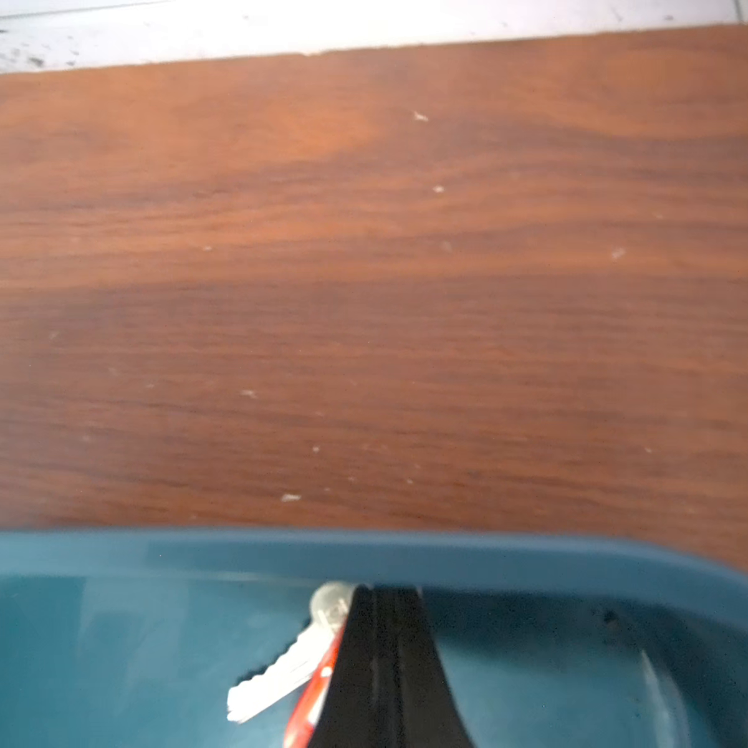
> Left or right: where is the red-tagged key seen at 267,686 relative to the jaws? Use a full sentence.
Relative to the gripper, the red-tagged key seen at 267,686 is on the left.
